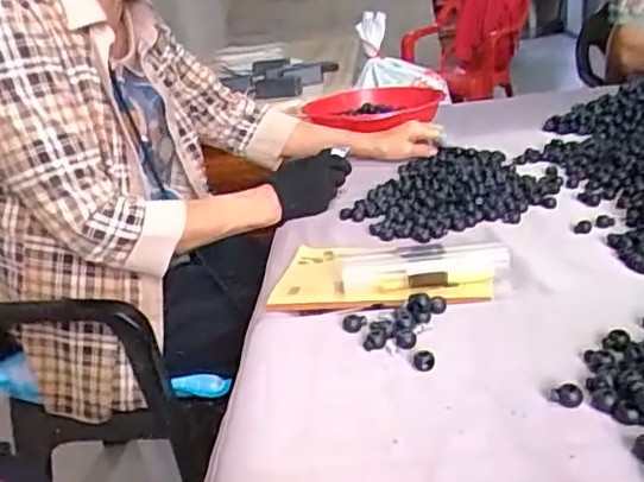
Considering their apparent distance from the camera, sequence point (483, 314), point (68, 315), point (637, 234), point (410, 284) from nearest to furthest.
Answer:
point (483, 314), point (410, 284), point (637, 234), point (68, 315)

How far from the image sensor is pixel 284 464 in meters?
0.42

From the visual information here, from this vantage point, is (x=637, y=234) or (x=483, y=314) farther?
(x=637, y=234)

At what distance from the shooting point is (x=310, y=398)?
479 millimetres

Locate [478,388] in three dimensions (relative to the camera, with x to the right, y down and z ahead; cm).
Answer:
(11.0, 10.4, 46.8)

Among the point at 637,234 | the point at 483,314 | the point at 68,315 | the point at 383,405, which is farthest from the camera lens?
the point at 68,315

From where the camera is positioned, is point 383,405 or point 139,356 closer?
point 383,405

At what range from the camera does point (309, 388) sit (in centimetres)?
49.2

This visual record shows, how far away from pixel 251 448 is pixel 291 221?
47.5 centimetres

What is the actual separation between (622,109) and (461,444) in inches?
35.55

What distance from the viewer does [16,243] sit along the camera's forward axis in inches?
33.09

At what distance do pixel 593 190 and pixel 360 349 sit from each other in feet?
1.58

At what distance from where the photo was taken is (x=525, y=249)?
2.307 ft

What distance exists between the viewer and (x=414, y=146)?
1084mm

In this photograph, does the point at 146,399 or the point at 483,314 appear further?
the point at 146,399

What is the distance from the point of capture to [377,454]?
41.7 cm

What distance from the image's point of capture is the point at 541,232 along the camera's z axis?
2.482 ft

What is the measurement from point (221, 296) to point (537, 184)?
0.45 metres

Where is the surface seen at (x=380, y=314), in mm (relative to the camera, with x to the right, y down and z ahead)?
(51, 63, 572)

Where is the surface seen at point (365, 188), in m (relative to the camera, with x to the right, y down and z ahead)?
(0.062, -0.076, 0.955)

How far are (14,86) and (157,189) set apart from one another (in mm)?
229

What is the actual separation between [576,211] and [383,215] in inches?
9.29

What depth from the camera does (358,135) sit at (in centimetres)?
107.0
